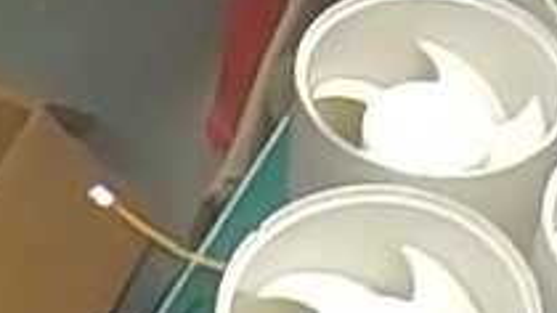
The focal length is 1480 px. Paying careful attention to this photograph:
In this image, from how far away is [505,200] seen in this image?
261mm

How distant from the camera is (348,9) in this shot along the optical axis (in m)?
0.287

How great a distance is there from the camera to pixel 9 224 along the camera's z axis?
4.165 ft

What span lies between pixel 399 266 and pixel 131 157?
3.379 feet

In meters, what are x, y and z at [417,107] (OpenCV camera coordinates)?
(0.027, -0.010, 0.291)

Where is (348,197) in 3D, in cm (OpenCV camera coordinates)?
(1.2, 0.7, 25.0)

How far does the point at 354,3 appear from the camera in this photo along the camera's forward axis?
11.35 inches

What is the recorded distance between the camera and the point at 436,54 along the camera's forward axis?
296 millimetres

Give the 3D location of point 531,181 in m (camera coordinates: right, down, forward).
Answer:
(0.045, 0.004, 0.261)

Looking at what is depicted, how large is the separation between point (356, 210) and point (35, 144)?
997mm

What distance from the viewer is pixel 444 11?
29.0cm

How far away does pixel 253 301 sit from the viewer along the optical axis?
25.1 centimetres

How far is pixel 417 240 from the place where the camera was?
0.254 metres

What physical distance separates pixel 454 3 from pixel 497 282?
0.061m

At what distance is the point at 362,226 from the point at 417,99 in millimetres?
47

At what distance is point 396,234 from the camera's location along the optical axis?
0.833 feet

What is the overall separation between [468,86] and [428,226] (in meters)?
0.051
